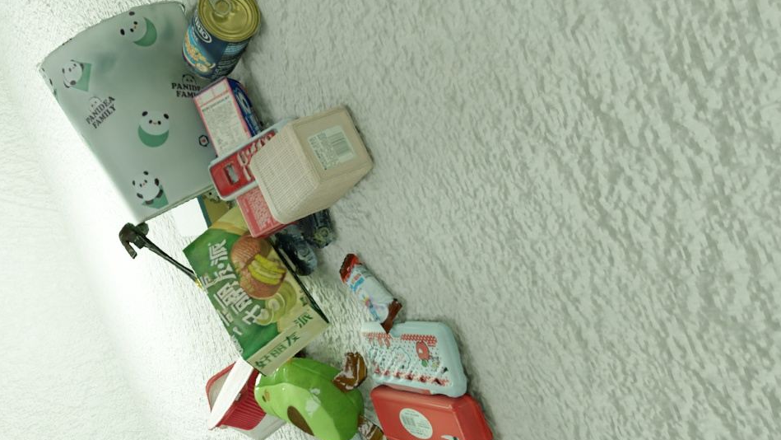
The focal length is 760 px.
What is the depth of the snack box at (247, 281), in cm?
103.7
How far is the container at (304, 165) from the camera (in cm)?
83.2
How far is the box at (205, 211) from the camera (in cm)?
127.7
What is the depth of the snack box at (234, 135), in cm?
98.4
